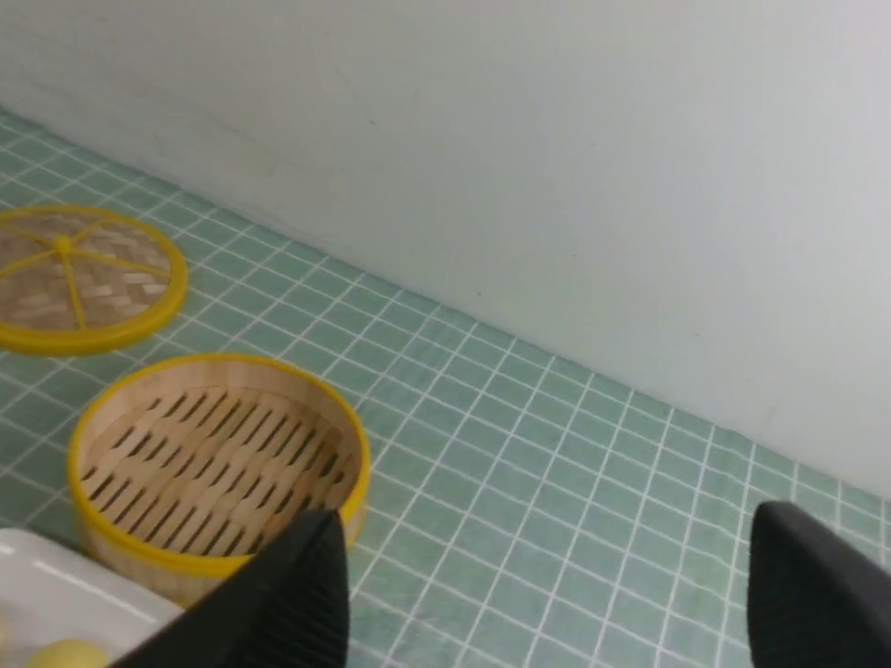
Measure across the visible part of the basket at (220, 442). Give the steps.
Physical size ~ 21.9 cm
Edges: (79, 519), (356, 415)
Size in the image = sqrt((356 - 79)**2 + (519 - 415)**2) = 296 px
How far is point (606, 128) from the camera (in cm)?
75.5
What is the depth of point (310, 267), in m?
0.969
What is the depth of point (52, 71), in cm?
96.7
